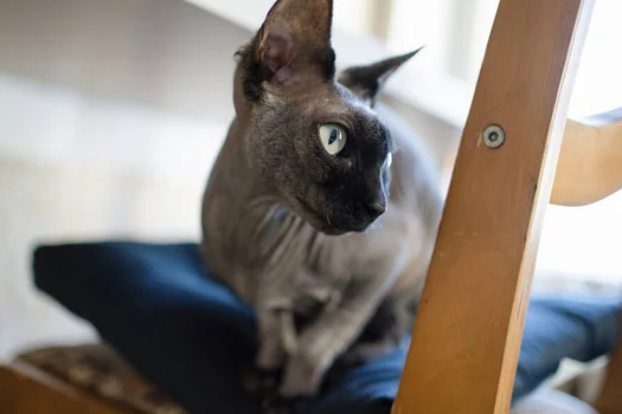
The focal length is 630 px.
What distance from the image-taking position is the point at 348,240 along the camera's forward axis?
29.7 inches

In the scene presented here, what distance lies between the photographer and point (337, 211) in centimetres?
59

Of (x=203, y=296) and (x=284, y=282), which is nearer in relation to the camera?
(x=284, y=282)

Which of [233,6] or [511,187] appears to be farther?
[233,6]

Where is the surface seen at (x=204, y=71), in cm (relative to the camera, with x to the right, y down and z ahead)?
(-18, -23, 107)

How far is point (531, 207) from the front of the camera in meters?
0.50

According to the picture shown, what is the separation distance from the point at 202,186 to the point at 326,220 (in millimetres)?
1319

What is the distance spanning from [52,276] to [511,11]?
772 millimetres

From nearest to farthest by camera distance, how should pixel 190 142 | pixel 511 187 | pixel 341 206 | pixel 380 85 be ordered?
pixel 511 187 < pixel 341 206 < pixel 380 85 < pixel 190 142

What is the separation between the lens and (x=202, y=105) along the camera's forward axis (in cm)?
130

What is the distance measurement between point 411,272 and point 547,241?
1.78 feet

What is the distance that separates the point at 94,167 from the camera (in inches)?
62.8

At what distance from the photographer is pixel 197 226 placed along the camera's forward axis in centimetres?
190

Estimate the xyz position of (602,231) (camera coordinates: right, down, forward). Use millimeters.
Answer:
(587, 49, 1281)

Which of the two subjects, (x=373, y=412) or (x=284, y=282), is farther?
(x=284, y=282)

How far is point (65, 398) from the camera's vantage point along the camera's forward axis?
84cm

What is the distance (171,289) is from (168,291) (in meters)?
0.01

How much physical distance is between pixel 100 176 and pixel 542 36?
4.39 feet

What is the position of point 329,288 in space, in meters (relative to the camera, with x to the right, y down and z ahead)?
(0.02, 0.10, 0.79)

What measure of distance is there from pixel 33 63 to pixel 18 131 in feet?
1.02

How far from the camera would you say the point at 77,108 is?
1469 millimetres

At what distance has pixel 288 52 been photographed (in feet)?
1.97

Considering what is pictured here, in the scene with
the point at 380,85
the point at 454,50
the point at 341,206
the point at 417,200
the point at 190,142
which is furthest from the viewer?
the point at 190,142
